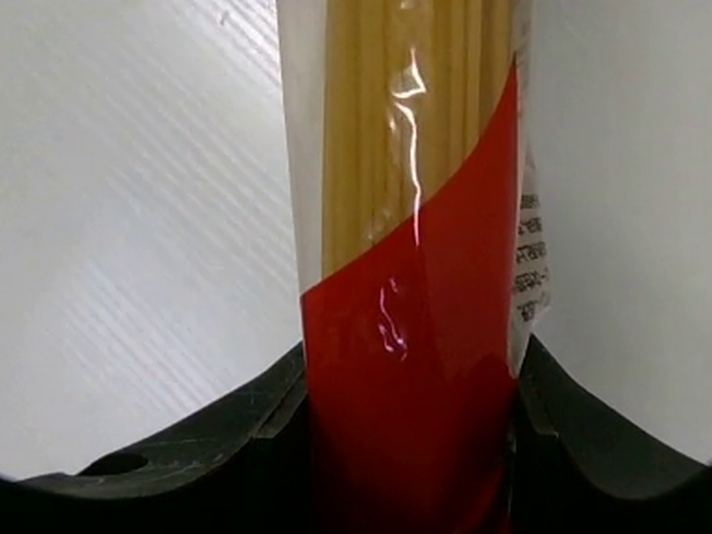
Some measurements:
> Give the depth of pixel (487, 257) relative to the camera. Reply in plain English.
The camera is 9.7 centimeters from pixel (487, 257).
> What's the depth of the red spaghetti pack near (411, 172) in this frame? Reply in plain English.
It's roughly 9.5 centimeters from the lens.
> Pixel (448, 143) and pixel (590, 130): which of them is farther from the lens? Reply in plain English.
Probably pixel (590, 130).
> what depth is pixel (651, 483) at
Reply in plain English.
It's about 6.5 centimeters away.
> I'm wondering how far pixel (226, 457) is from the red spaghetti pack near (411, 172). Reply in plain English.
Just about 4.1 centimeters.
